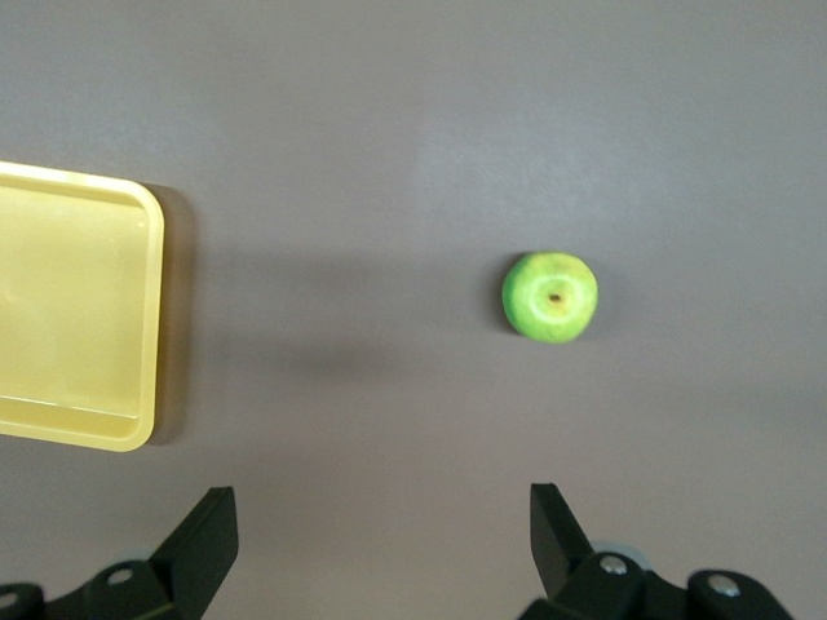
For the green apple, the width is 0.08 meters.
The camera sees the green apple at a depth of 0.40 meters.
